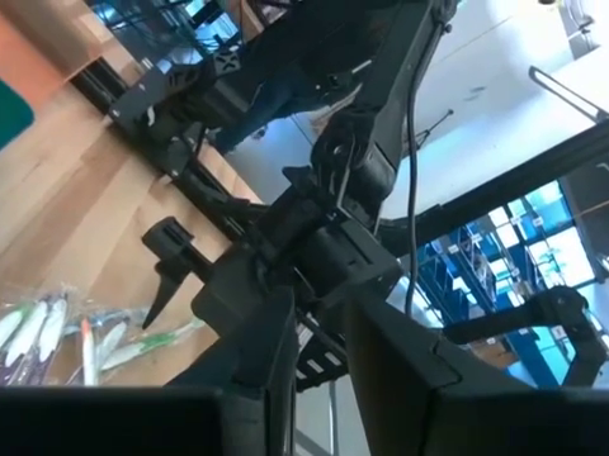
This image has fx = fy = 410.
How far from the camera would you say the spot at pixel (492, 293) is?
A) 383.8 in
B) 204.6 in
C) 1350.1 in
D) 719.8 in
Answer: B
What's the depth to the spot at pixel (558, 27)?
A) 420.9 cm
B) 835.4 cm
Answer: A
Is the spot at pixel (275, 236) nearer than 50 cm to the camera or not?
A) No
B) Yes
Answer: B
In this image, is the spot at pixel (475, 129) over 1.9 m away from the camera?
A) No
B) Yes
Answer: B
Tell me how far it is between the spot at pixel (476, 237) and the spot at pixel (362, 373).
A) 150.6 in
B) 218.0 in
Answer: B
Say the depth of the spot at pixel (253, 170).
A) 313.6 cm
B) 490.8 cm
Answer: A
